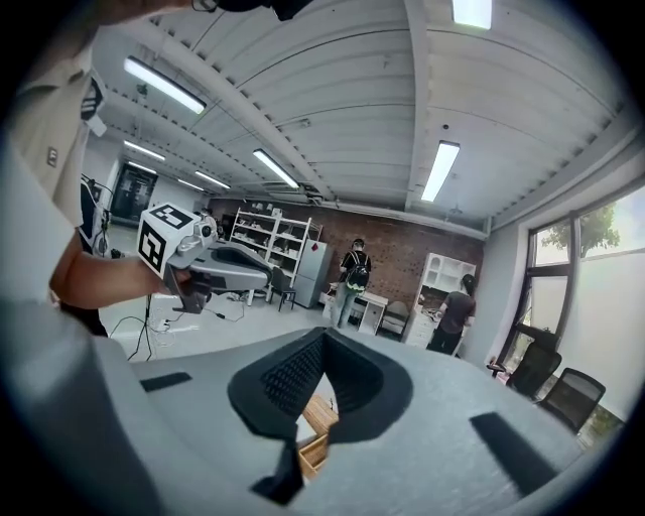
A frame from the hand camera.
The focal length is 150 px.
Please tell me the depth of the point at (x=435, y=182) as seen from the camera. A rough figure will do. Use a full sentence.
The point at (x=435, y=182) appears at a camera distance of 1.6 m.

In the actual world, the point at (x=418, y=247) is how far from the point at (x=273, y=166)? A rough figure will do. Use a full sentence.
Going straight from the point at (x=418, y=247) to the point at (x=273, y=166) covers 3.3 m.

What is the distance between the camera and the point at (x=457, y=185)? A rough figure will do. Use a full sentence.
In camera coordinates, the point at (x=457, y=185) has a depth of 1.8 m.

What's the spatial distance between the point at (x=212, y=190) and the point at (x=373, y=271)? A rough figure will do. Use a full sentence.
The actual distance between the point at (x=212, y=190) and the point at (x=373, y=271) is close to 7.1 m.

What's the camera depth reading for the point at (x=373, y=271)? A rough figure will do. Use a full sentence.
The camera depth at the point at (x=373, y=271) is 3.4 m.

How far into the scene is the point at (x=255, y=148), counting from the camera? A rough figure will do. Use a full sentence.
The point at (x=255, y=148) is at a depth of 2.5 m.

